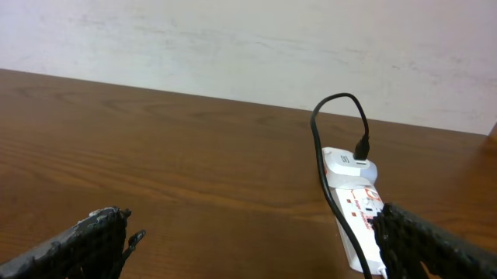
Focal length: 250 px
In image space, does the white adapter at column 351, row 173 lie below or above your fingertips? above
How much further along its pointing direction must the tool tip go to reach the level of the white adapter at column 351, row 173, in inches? 8.4 in
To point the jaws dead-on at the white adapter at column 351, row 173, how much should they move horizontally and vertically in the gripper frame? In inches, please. right 5.4 in / down 4.3 in
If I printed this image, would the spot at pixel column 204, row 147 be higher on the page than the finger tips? yes
